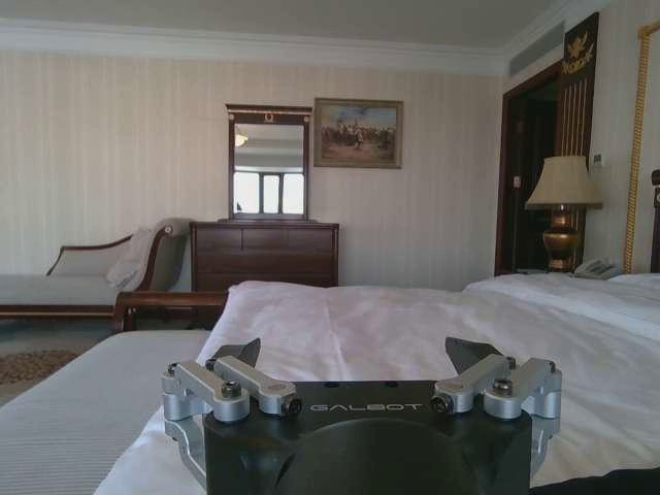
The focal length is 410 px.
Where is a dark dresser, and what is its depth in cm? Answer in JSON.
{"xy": [232, 252], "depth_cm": 313.3}
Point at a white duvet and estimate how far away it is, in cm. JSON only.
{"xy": [596, 327], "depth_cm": 109.3}
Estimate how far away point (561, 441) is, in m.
0.546
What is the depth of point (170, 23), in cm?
325.5
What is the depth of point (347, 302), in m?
1.321
